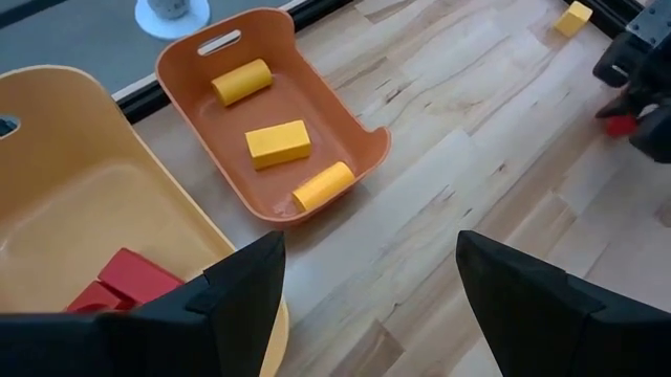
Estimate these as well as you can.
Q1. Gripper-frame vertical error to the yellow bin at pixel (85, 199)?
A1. Down by 61 mm.

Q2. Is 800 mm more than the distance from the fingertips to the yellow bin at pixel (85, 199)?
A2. Yes.

